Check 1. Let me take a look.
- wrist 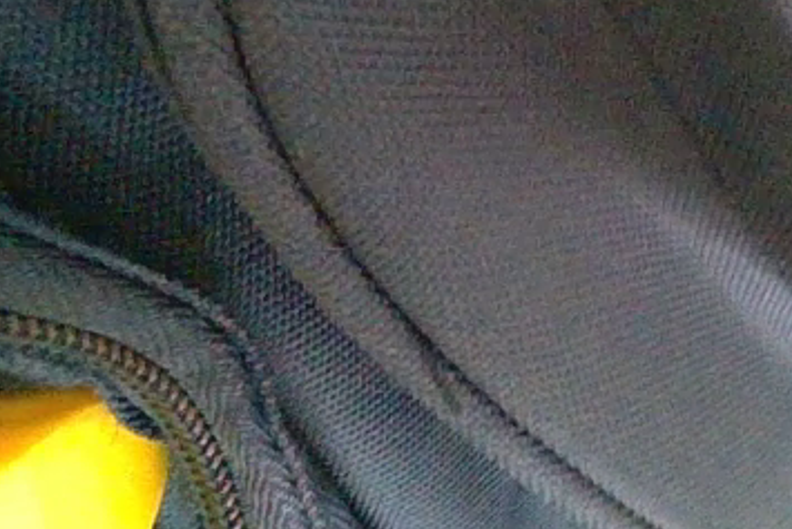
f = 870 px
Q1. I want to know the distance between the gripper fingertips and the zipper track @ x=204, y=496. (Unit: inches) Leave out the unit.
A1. 1.4

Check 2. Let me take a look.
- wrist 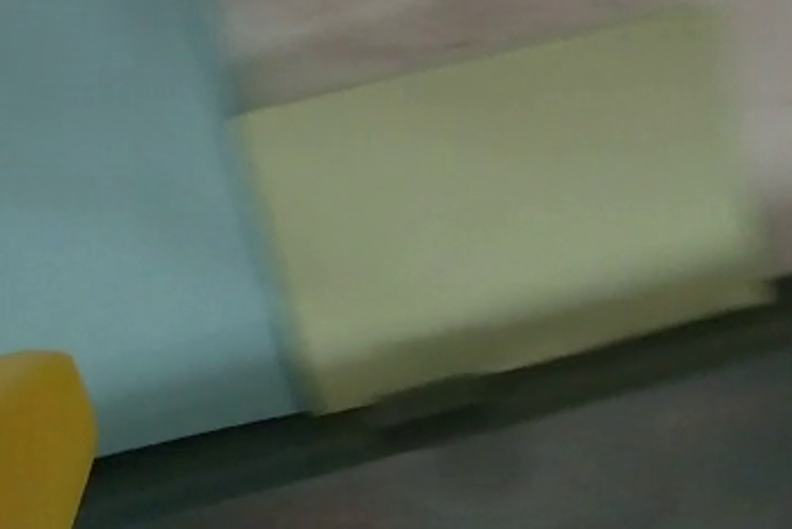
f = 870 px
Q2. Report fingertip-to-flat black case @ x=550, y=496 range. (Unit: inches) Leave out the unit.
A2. 1.9

